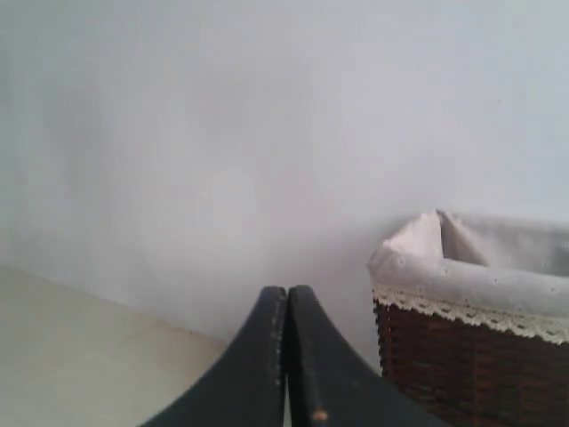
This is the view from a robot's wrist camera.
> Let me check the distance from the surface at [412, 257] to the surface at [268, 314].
16.9 inches
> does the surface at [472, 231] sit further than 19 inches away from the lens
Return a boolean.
True
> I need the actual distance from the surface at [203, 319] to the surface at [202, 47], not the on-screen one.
24.0 inches
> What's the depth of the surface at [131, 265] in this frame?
43.3 inches
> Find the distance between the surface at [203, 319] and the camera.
40.9 inches
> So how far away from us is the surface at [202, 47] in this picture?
33.9 inches
